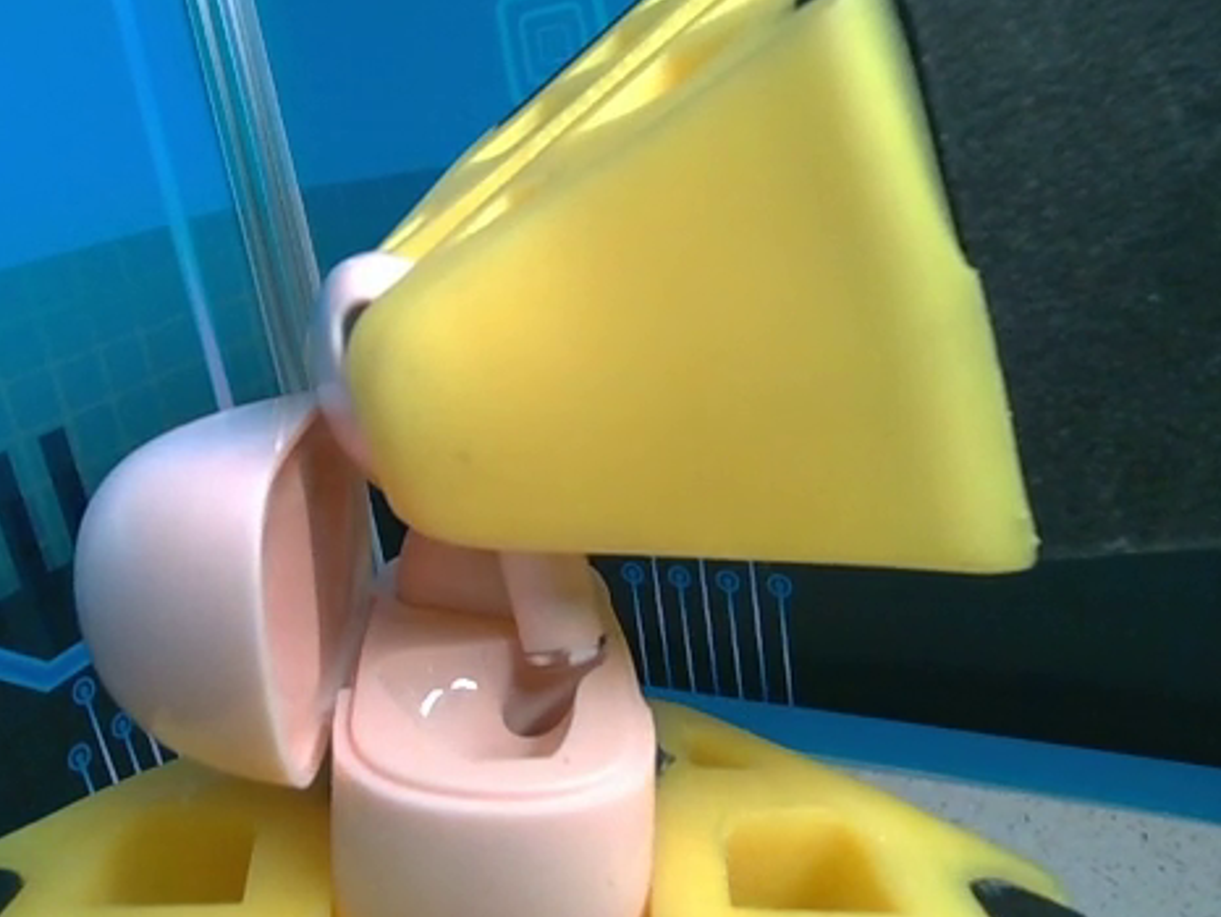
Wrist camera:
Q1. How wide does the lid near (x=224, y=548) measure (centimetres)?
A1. 2.2

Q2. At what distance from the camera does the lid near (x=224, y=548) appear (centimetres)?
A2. 6.3

